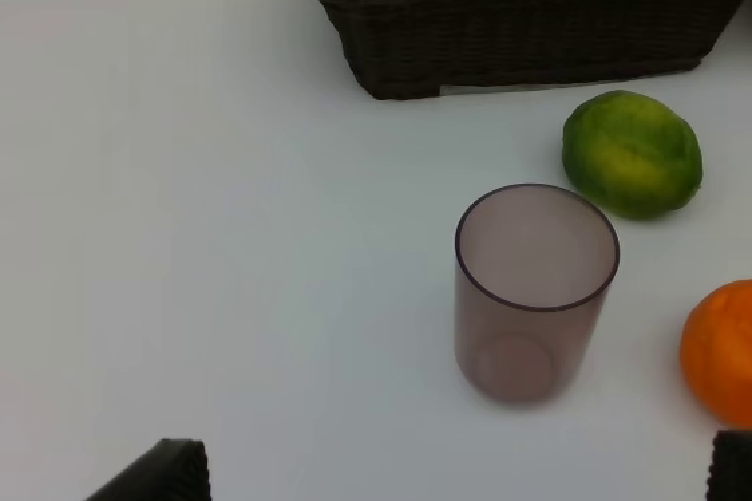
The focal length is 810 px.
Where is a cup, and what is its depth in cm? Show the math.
Pixel: (537, 247)
Opposite edges: (537, 184), (537, 401)
Size in the image = 401 - 184 = 217 px
Actual size ≈ 10.1 cm
Distance = focal length × actual size / size in the image = 810 × 10.1 / 217 = 37.7 cm
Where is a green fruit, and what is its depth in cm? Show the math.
Pixel: (632, 156)
Opposite edges: (572, 115), (692, 195)
Size in the image = √((692 - 572)² + (195 - 115)²) = 144 px
Actual size ≈ 7.9 cm
Distance = focal length × actual size / size in the image = 810 × 7.9 / 144 = 44.4 cm
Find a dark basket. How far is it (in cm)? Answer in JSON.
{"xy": [430, 15], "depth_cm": 45.5}
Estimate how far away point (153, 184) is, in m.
0.469
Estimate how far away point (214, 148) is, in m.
0.489
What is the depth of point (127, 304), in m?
0.417
